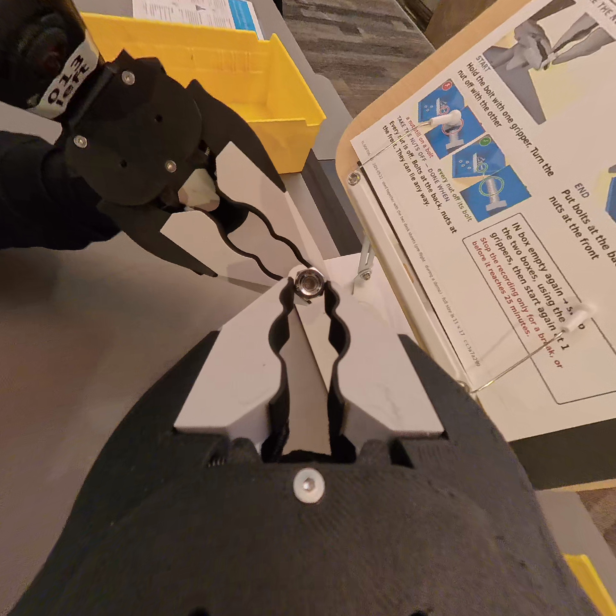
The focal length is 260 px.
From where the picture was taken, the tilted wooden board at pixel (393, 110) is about 23.9 cm away.
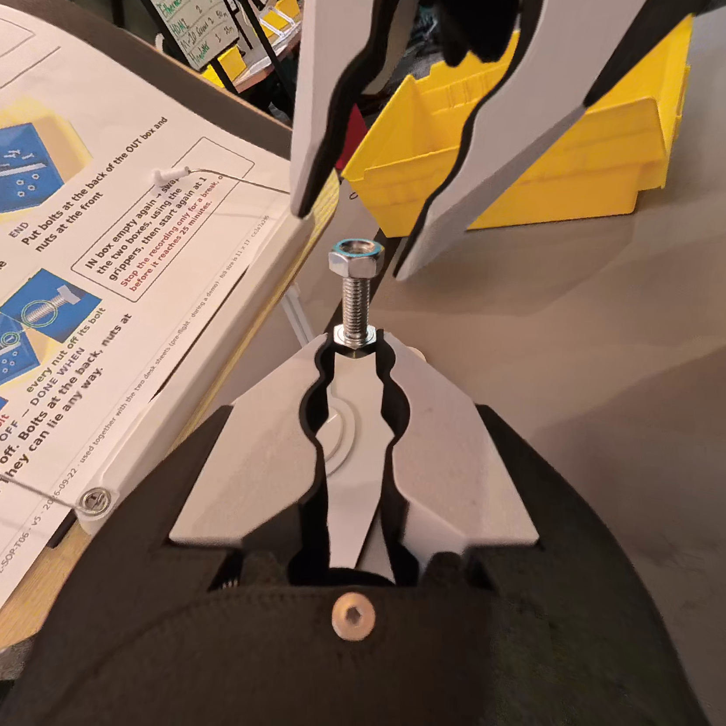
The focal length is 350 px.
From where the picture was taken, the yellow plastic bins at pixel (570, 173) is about 31.1 cm away.
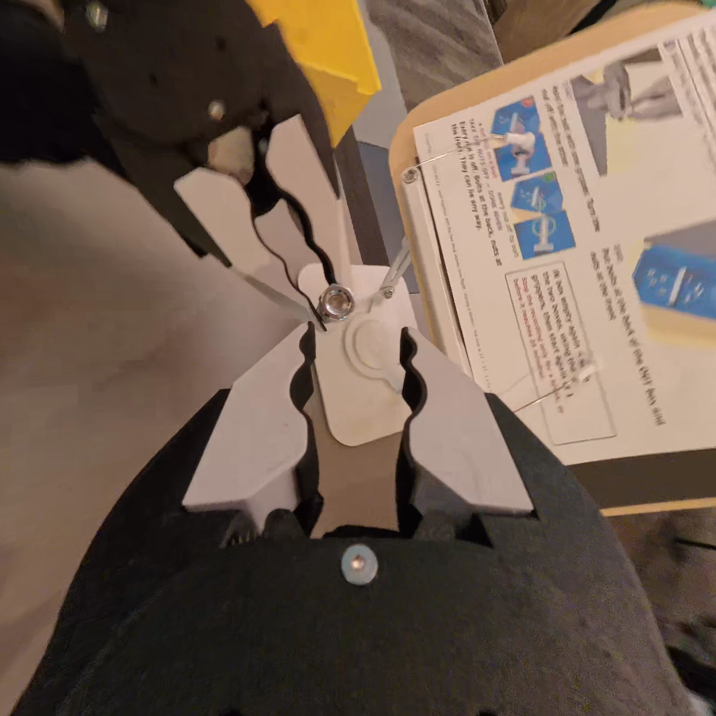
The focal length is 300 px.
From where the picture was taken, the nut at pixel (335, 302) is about 15.0 cm away.
